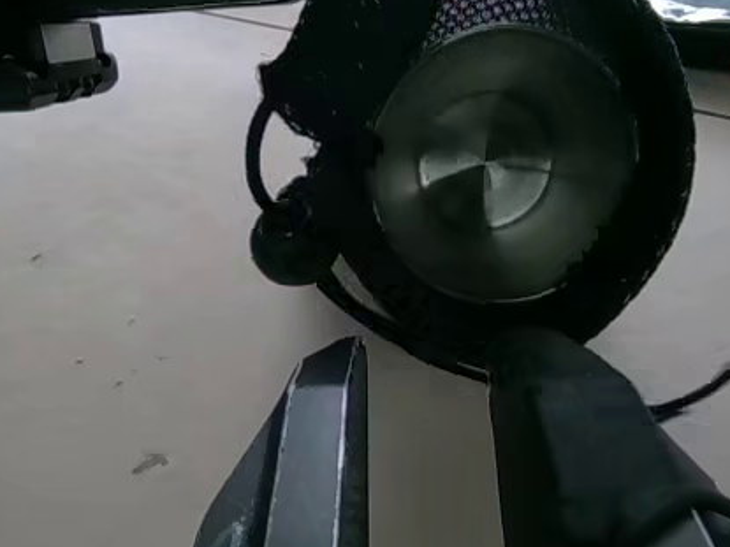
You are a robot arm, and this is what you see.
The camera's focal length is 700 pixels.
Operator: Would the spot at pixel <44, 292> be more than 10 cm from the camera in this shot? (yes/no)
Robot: yes
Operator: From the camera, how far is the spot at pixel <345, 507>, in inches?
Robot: 2.4
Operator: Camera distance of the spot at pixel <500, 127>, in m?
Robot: 0.137
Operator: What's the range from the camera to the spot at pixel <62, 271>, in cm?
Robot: 25.9
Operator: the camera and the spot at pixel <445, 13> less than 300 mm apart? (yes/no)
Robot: yes
